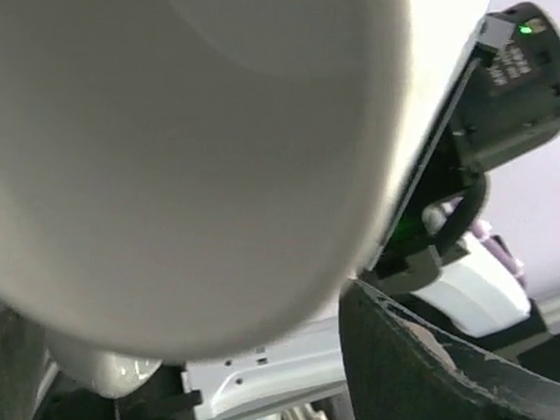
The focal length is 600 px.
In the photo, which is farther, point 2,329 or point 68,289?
point 2,329

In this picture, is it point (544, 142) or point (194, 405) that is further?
point (194, 405)

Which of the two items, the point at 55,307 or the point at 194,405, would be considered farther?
the point at 194,405

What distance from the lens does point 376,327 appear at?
121 mm

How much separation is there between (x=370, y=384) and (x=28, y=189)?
0.08 m

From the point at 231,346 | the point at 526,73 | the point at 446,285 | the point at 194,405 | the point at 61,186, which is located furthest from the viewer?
the point at 194,405

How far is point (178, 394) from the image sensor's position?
499 millimetres

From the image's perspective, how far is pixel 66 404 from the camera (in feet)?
1.70

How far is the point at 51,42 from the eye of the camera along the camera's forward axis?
0.10 m

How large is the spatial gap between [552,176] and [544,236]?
8.1 cm

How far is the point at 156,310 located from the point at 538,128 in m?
0.24

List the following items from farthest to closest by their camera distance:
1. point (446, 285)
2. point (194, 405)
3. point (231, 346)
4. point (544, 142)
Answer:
point (194, 405) → point (446, 285) → point (544, 142) → point (231, 346)

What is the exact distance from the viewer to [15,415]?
11.6 cm

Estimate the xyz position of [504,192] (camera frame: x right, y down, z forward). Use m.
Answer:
(0.288, -0.023, 0.823)

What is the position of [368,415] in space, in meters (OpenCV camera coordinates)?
(0.018, 0.042, 0.125)

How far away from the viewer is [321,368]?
0.54m

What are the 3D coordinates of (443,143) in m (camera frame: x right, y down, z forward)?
(0.072, -0.030, 0.281)

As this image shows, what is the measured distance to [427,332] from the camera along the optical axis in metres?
0.11

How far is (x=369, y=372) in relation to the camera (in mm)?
125

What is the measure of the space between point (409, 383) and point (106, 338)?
0.171ft

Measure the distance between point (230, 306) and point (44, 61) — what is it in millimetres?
60

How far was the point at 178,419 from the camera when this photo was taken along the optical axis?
49.1 centimetres

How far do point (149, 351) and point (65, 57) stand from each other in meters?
0.06
